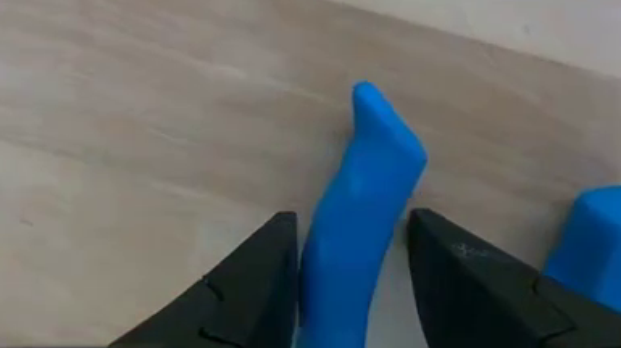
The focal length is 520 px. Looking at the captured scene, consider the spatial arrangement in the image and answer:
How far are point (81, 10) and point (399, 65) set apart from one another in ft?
0.20

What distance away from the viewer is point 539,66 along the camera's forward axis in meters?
0.10

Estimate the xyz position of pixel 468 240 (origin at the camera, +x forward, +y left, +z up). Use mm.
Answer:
(91, -27, -11)

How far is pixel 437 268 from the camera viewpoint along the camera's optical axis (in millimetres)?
90

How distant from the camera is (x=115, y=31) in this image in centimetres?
10.0

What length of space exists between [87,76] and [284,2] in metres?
0.04

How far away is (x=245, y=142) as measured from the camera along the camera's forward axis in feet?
0.34

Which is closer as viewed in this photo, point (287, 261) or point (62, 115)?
point (287, 261)

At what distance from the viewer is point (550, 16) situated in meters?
0.10

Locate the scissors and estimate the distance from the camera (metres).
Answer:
(355, 242), 0.101 metres

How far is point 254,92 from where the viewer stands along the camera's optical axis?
102 mm

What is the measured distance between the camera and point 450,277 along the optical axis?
85 millimetres

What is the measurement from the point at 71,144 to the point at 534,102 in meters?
0.09

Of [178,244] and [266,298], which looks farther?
[178,244]

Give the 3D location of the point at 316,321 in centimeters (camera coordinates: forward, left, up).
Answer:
(10.6, -0.1, -2.9)

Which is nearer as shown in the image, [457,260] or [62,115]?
[457,260]

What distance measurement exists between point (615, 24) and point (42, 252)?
0.408 feet

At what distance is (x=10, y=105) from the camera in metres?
0.10
